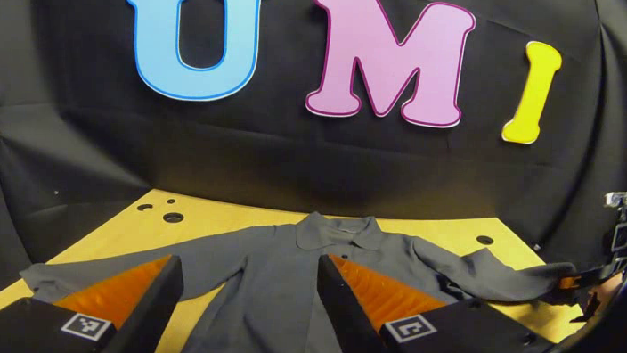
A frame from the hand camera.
Q: Give me the range from the camera to the point at (167, 92).
A: ~55.7 cm
Q: what's the real distance the point at (167, 92) to the point at (474, 155)
A: ~78.7 cm
Q: Depth estimate for the point at (431, 75), please.
A: ~55.3 cm
Q: Of the point at (474, 155) and the point at (175, 19), which is a longer way from the camera?
A: the point at (474, 155)
Q: Let me check the distance from the point at (452, 43) to the point at (489, 135).
A: ~28.6 cm
Q: How far from the camera would you say the point at (489, 135) is?
A: ~64.2 cm
